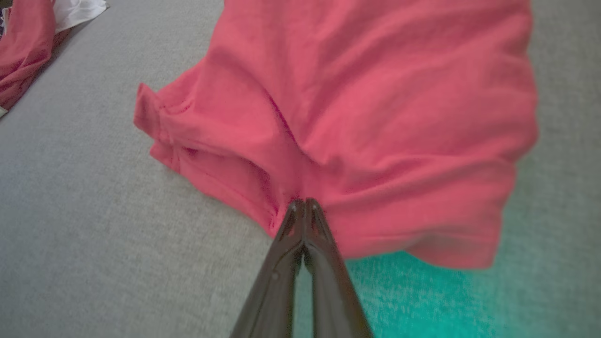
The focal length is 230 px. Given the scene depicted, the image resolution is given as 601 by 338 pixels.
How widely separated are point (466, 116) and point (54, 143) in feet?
0.926

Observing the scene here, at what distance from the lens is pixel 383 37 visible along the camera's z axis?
91 mm

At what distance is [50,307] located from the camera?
5.11 inches

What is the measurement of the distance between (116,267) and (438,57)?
18.4cm

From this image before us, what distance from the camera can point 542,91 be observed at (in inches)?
3.79

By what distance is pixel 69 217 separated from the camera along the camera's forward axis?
0.146 metres

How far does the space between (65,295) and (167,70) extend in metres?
0.162

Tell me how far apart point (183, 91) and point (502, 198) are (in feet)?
0.478

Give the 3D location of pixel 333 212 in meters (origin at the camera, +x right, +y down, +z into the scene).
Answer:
(0.013, 0.010, 0.093)

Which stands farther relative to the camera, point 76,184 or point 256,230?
point 76,184

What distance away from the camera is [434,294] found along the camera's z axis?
82mm

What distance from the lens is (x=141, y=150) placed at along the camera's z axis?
0.479 feet

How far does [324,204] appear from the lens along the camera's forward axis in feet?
0.307

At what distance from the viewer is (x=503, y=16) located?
0.083 meters

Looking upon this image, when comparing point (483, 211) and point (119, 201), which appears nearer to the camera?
point (483, 211)

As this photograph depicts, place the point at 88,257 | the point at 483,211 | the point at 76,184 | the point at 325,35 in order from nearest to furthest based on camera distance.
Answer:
the point at 483,211 → the point at 325,35 → the point at 88,257 → the point at 76,184

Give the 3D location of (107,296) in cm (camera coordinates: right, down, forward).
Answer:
(-10.3, 5.8, 11.9)

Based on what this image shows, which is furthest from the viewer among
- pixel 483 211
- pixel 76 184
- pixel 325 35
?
pixel 76 184

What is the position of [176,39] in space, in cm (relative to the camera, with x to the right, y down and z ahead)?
(-10.4, -12.4, 18.9)

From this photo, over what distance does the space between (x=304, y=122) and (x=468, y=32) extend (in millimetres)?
72

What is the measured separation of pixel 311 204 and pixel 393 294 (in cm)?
4.5

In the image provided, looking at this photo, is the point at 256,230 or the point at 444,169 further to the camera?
the point at 256,230

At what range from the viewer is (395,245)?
0.269ft
